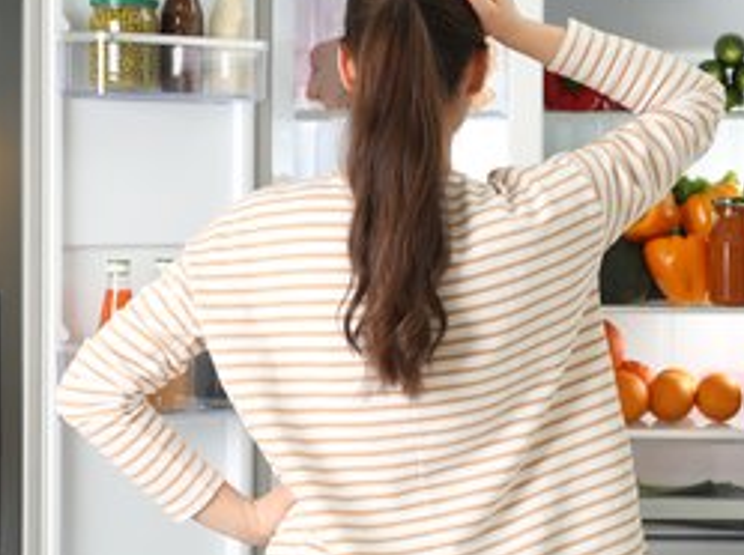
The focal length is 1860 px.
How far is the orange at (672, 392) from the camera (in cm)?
299.4
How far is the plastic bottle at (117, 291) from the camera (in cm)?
264.6
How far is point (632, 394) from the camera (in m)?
2.971
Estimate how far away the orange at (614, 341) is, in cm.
303.4
